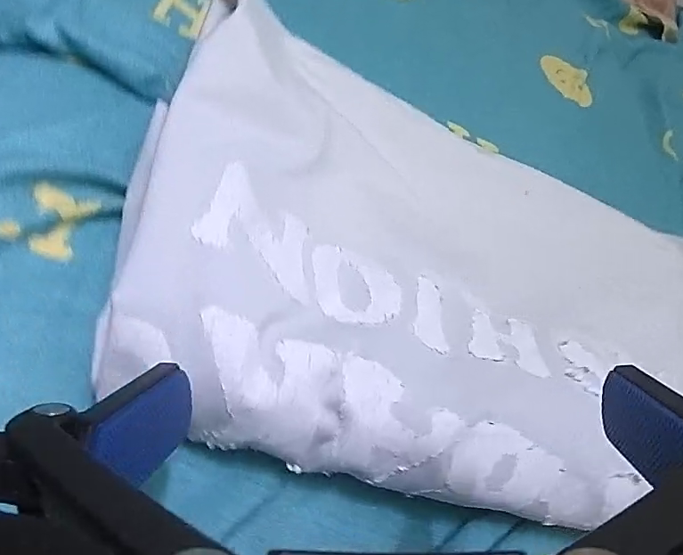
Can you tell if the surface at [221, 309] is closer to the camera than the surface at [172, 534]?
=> No.
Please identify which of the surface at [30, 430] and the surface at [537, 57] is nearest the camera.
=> surface at [30, 430]
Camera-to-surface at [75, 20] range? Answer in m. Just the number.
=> 0.343
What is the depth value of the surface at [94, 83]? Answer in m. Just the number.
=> 0.330
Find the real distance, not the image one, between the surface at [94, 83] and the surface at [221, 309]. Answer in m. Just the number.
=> 0.175
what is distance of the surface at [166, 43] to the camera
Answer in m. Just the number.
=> 0.364
